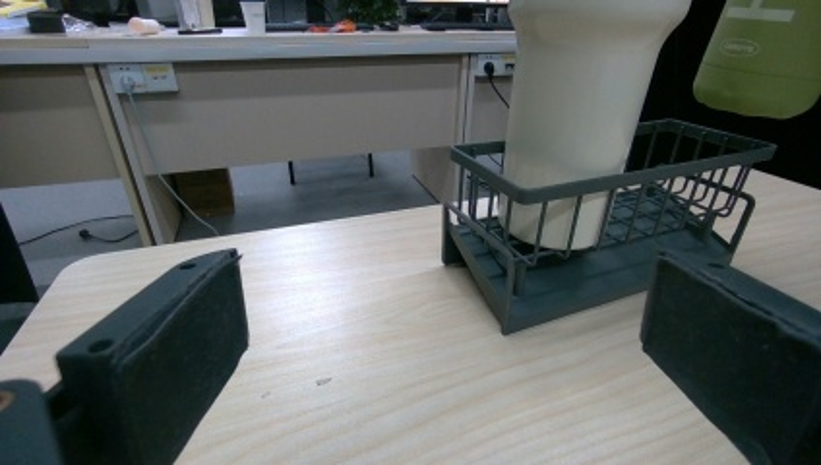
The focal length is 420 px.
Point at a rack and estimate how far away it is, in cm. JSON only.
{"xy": [686, 214], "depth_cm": 34.7}
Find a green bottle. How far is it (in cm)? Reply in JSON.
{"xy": [760, 72], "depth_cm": 26.6}
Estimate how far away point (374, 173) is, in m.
2.318
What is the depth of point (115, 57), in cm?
117.5
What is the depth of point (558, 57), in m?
0.233
